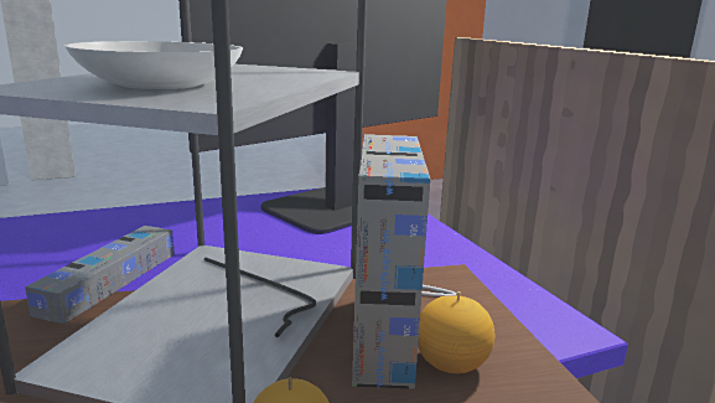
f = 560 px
| the box @ column 98, row 274 distance from lens | 25.2 in |
| distance from the bowl @ column 150, row 65 to the box @ column 98, row 274 | 12.8 in |
| direct distance point column 127, row 67–the monitor @ column 316, row 25 | 19.0 in |
